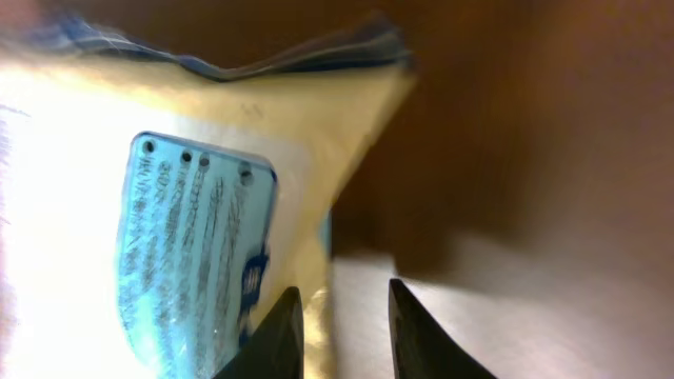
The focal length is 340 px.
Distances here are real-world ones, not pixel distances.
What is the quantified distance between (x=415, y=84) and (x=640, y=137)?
0.187 feet

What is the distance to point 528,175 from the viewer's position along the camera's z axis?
0.305 ft

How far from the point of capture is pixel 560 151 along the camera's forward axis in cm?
8.9

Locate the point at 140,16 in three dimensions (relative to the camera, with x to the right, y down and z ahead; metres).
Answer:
(-0.068, -0.060, 0.118)

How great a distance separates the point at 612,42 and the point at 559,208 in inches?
1.68

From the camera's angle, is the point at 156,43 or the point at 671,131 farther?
the point at 156,43

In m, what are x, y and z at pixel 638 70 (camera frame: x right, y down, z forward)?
(0.073, -0.028, 0.081)

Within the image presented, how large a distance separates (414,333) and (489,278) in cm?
4.8

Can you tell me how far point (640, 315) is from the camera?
92 millimetres

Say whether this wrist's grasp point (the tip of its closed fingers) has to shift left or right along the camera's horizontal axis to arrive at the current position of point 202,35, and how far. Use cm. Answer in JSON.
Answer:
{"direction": "left", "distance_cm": 4.3}

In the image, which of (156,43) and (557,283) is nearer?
(557,283)

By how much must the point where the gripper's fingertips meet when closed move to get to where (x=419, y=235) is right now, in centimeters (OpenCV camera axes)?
(2.7, -2.0, 1.1)

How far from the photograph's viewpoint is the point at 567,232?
0.305 feet

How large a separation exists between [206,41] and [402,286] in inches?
3.87

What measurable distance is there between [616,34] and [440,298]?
0.084 metres

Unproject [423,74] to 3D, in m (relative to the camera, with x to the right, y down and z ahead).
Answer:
(0.025, -0.032, 0.096)

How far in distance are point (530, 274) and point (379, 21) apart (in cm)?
8.4

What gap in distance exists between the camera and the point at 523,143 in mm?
92

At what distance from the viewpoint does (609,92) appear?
84mm

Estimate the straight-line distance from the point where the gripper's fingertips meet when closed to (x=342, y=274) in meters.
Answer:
0.023

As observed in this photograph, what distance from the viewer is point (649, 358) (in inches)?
3.70

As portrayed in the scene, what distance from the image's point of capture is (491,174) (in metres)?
0.096

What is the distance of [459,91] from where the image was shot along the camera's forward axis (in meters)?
0.094

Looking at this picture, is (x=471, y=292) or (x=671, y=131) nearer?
(x=671, y=131)
